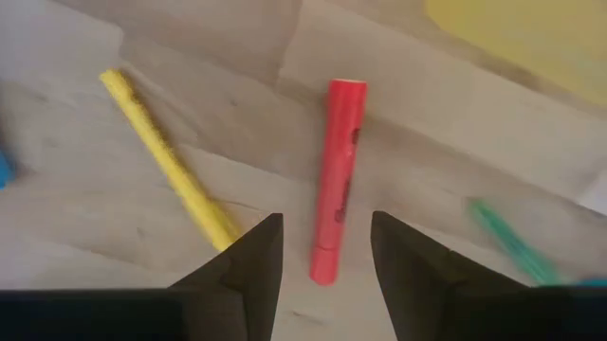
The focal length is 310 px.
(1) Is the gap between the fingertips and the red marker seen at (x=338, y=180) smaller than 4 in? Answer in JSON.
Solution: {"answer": true}
